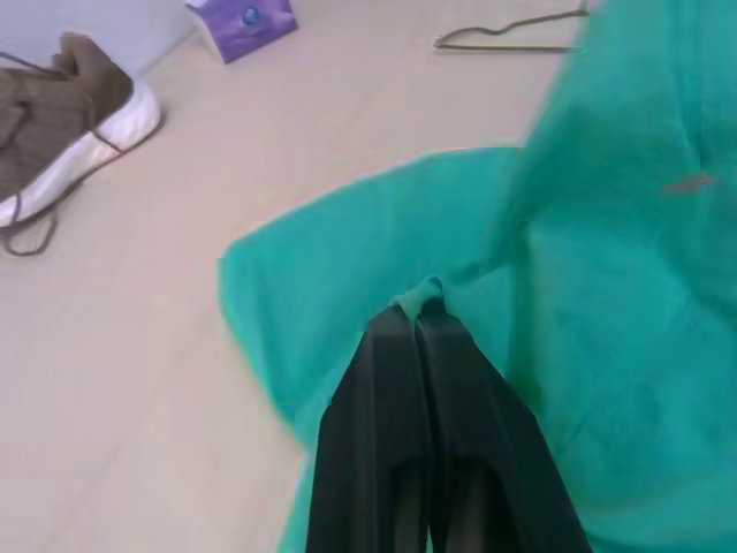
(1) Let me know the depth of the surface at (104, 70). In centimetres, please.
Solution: Depth: 47.5 centimetres.
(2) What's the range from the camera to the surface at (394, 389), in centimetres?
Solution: It's roughly 6.7 centimetres from the lens.
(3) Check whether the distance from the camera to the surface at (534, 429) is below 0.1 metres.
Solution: yes
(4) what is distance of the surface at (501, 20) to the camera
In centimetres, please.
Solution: The depth is 51.5 centimetres.
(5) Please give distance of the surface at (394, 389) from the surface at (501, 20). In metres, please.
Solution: I get 0.566 metres.
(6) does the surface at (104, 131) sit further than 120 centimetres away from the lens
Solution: no
